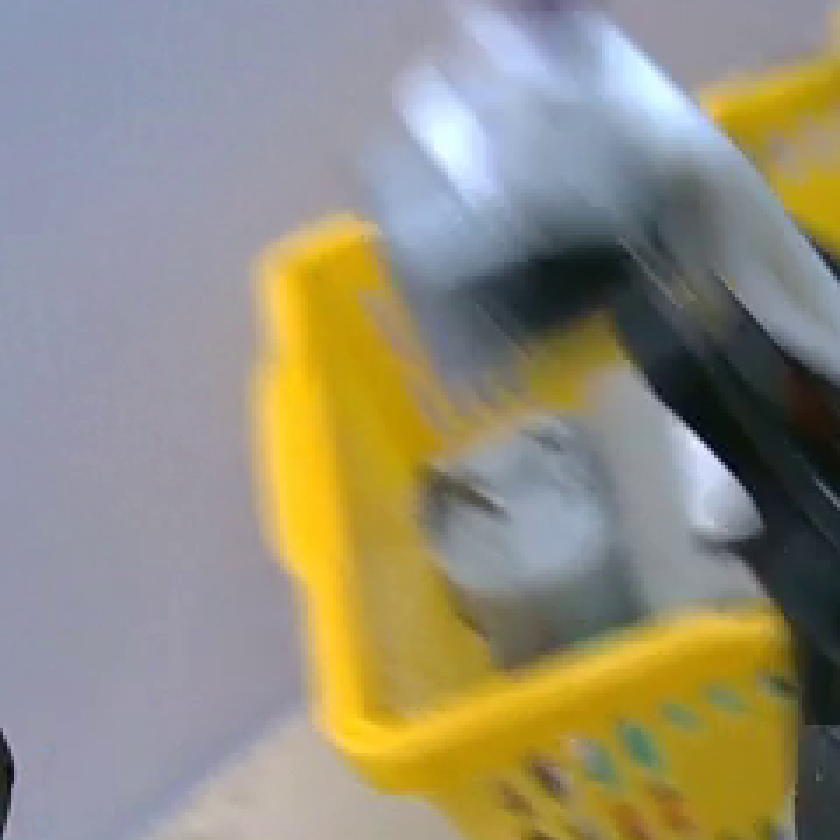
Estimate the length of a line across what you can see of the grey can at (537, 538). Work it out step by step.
Real size ≈ 8.6 cm
Endpoints: (442, 577), (617, 507)
Apparent size = √((617 − 442)² + (577 − 507)²) = 188 px
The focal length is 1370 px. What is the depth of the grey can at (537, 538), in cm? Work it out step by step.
Distance = focal length × real size ÷ apparent size = 1370 × 8.6 ÷ 188 = 62.7 cm
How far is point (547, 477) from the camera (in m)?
0.63
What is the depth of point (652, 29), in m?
0.75
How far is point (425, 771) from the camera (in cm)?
40.8
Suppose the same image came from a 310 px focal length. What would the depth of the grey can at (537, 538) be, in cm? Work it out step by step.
Distance = focal length × real size ÷ apparent size = 310 × 8.6 ÷ 188 = 14.2 cm
